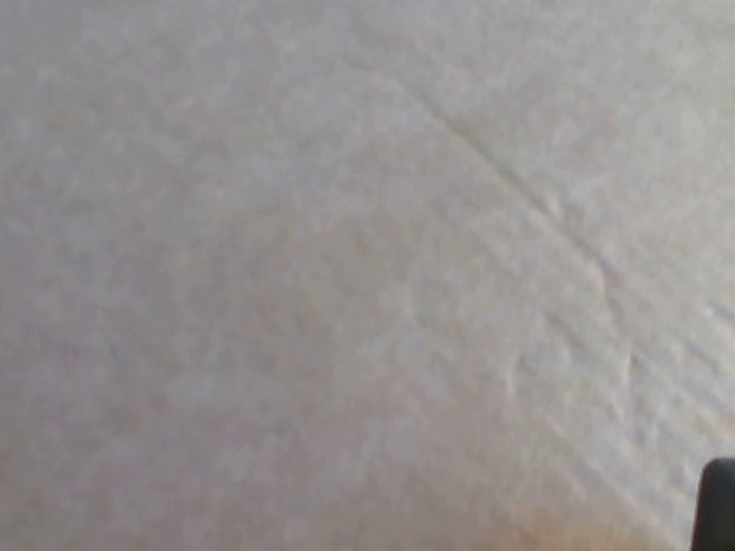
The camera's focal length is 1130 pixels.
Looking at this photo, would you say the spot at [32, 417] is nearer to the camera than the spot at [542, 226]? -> Yes
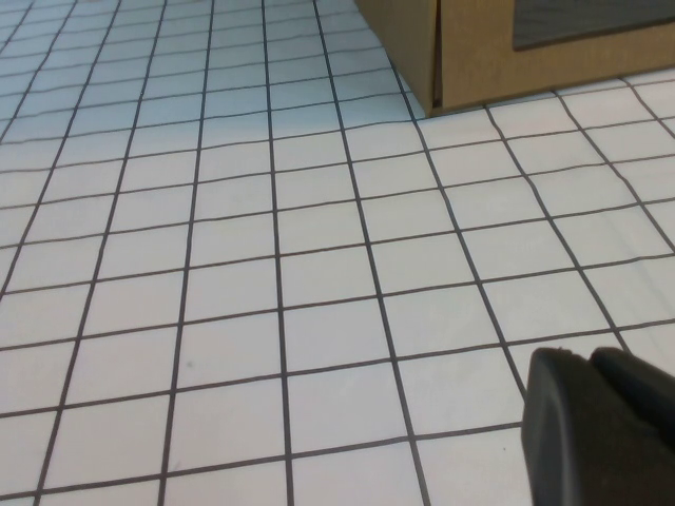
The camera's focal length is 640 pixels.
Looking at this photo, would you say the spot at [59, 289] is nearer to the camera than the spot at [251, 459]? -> No
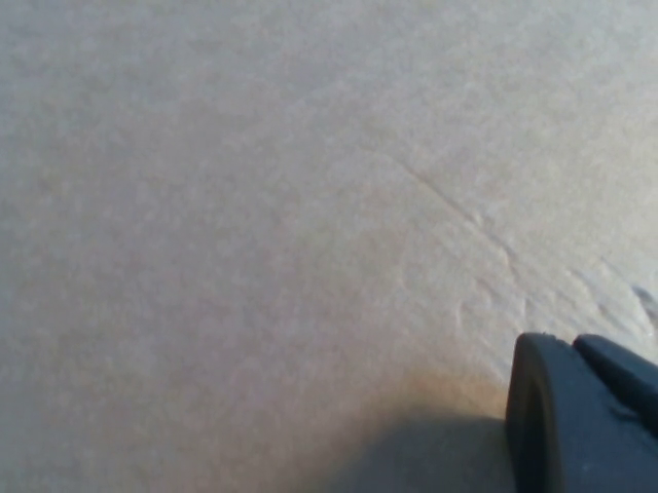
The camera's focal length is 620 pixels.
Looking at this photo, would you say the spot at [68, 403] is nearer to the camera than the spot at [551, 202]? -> Yes
